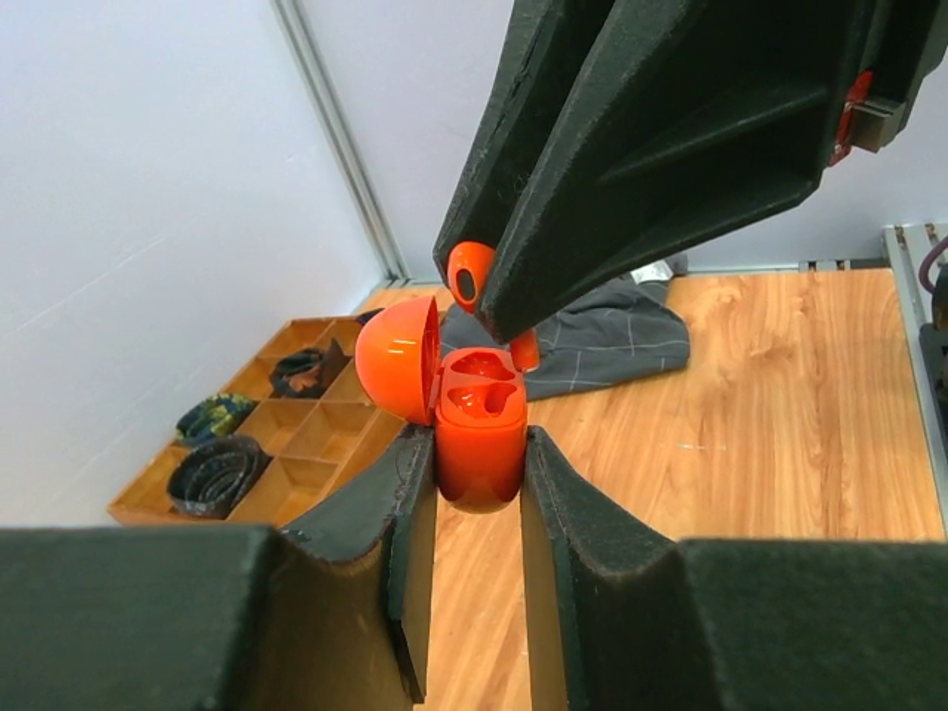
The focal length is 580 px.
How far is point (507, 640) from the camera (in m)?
0.41
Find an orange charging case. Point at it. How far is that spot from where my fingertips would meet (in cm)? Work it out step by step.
Where the fingertips would meet: at (480, 432), depth ~ 14.9 cm
Orange charging case: at (468, 393), depth ~ 12.6 cm
Ahead = object depth - fingertip depth = 12.6 - 14.9 = -2.3 cm
Right of the fingertips ~ -0.2 cm
Down from the fingertips ~ -1.1 cm
Distance = sqrt(ahead**2 + right**2 + down**2) = sqrt((-2.3)**2 + (-0.2)**2 + (-1.1)**2) = 2.6 cm
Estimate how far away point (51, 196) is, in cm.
56.5
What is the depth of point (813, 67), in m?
0.11
